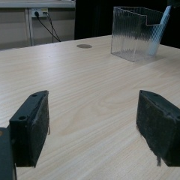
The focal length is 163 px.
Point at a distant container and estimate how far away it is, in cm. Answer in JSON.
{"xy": [136, 34], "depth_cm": 36.3}
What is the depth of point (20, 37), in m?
1.62
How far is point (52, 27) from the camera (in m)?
1.74
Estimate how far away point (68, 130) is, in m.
0.19
